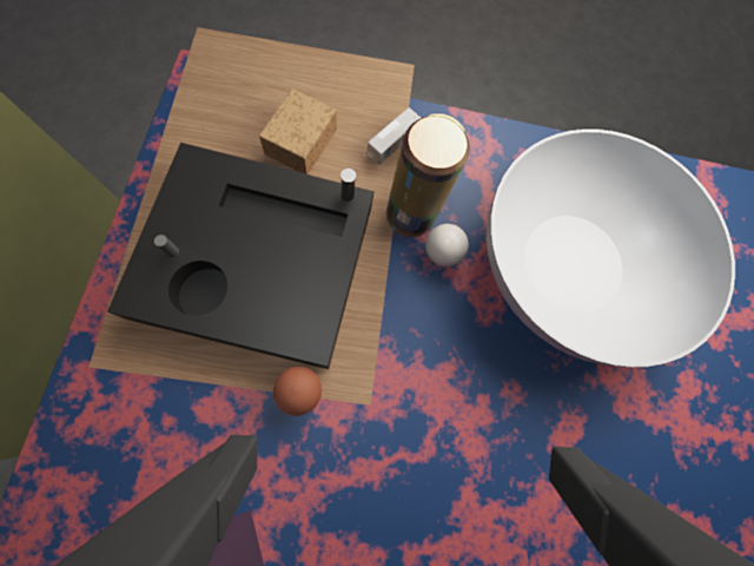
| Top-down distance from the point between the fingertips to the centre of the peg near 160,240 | 22.6 centimeters |
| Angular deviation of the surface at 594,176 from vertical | 48 degrees |
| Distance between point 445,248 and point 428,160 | 10.8 centimeters |
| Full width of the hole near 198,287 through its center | 5.1 centimeters |
